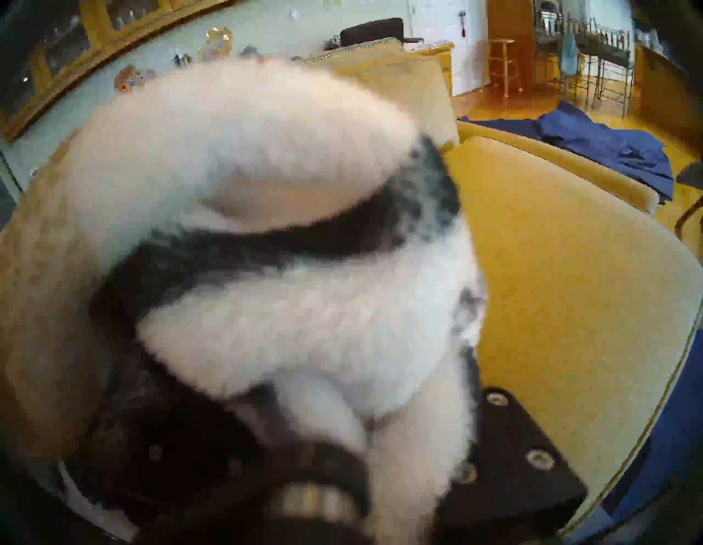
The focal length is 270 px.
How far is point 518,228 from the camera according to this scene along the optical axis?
41.9 cm

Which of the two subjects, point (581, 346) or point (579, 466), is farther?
point (581, 346)

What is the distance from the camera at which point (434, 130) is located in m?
0.722

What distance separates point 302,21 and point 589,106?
3.095 m

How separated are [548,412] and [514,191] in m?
0.399

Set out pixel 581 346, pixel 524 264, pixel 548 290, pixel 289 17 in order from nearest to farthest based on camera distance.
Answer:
pixel 581 346 < pixel 548 290 < pixel 524 264 < pixel 289 17

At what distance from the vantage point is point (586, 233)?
381mm

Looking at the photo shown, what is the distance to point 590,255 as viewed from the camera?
1.163 feet

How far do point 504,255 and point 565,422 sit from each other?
0.240 meters

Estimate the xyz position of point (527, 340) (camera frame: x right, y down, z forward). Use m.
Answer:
(0.213, 0.081, 0.302)

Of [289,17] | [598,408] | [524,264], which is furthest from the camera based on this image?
[289,17]

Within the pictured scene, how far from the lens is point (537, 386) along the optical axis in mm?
267

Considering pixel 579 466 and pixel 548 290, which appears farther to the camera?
pixel 548 290

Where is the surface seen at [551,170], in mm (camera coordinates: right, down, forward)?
(429, -221, 511)

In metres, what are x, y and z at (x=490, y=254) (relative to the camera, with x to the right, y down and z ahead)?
(0.213, -0.029, 0.396)

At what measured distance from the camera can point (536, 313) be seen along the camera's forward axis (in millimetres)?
320

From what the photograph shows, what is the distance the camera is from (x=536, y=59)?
7.595ft

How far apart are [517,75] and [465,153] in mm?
3226

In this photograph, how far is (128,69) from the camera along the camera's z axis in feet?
4.204

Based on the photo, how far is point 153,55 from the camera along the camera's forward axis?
1327 mm

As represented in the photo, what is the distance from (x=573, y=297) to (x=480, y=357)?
6.26 inches

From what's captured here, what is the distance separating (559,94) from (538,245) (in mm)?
3627

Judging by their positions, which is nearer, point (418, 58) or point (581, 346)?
point (581, 346)
